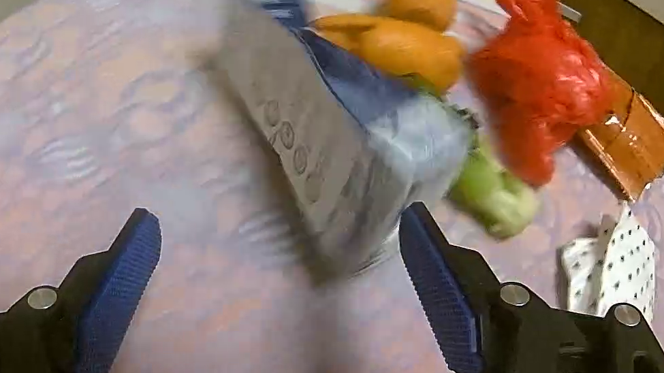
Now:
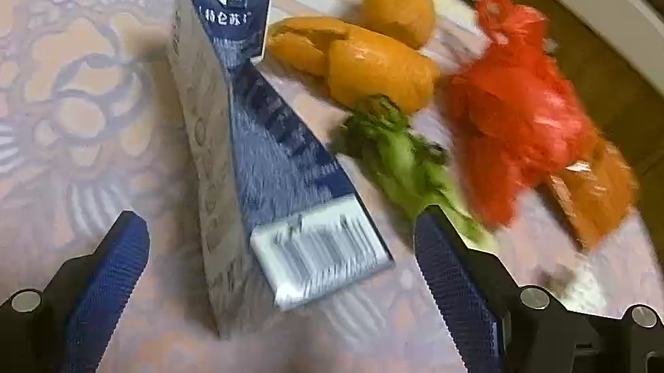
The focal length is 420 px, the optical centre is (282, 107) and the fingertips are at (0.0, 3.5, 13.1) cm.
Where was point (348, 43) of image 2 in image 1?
[376, 33]
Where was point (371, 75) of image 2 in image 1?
[399, 59]
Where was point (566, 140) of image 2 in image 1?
[590, 94]
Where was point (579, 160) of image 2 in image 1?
[608, 113]
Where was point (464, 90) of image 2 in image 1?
[491, 62]
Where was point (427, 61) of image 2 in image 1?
[452, 41]
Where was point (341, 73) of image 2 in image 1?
[373, 60]
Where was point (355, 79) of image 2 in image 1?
[386, 64]
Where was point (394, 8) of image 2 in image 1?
out of view
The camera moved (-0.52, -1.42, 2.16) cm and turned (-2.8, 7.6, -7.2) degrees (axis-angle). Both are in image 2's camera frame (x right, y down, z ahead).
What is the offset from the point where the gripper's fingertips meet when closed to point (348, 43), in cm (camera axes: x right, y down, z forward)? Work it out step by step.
In image 1: (376, 33)
Lens distortion: small
With the camera's turn undone = (376, 33) rotated by (2.8, -7.6, 7.2) degrees = (329, 22)
Parallax in y = 22 - 43 = -21 px
Pixels from centre = 22 - 107 = -85 px
Depth = (focal length × move down - pixels from centre × move ahead) / parallax = (420 × (-1.42) - (-85) × 2.16) / (-21) = (-596.4 - (-183.6)) / (-21) = -412.8 / (-21) = 19.7 cm
Right of the camera = (x - centre x) × depth / focal length = (348 - 282) × 19.7 / 420 = 3.1 cm
Down from the camera = (y - centre y) × depth / focal length = (43 - 107) × 19.7 / 420 = -3.0 cm
Offset = (right, down, depth) - fingertips = (3.1, -3.0, 19.7) - (0.0, 3.5, 13.1) = (3.1, -6.5, 6.6) cm
Between the fingers? no
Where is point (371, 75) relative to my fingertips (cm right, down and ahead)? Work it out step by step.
In image 1: (399, 59)
Lens distortion: small
With the camera's turn undone = (399, 59) rotated by (2.8, -7.6, 7.2) degrees = (348, 51)
Parallax in y = 51 - 75 = -24 px
Pixels from centre = 51 - 107 = -56 px
Depth = (focal length × move down - pixels from centre × move ahead) / parallax = (420 × (-1.42) - (-56) × 2.16) / (-24) = (-596.4 - (-120.96)) / (-24) = -475.44 / (-24) = 19.8 cm
Right of the camera = (x - centre x) × depth / focal length = (371 - 282) × 19.8 / 420 = 4.2 cm
Down from the camera = (y - centre y) × depth / focal length = (75 - 107) × 19.8 / 420 = -1.5 cm
Offset = (right, down, depth) - fingertips = (4.2, -1.5, 19.8) - (0.0, 3.5, 13.1) = (4.2, -5.0, 6.7) cm
Between the fingers? no
